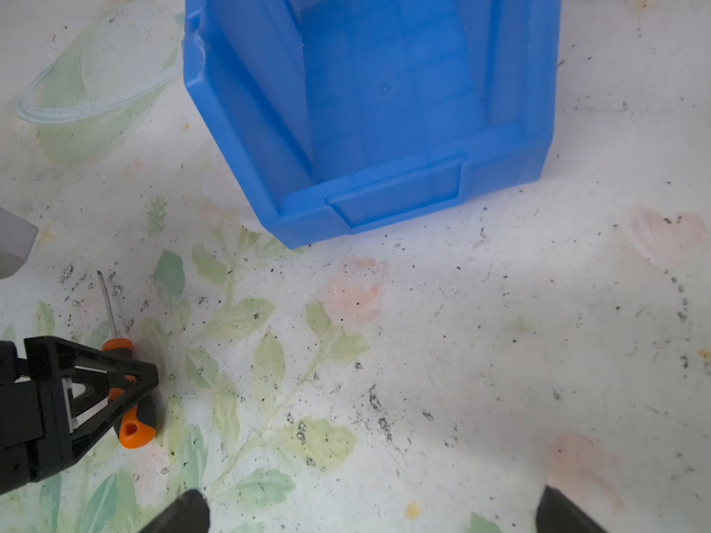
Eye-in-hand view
blue bin position in the image: (392,201)
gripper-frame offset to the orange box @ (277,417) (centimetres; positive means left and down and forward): no orange box in this image
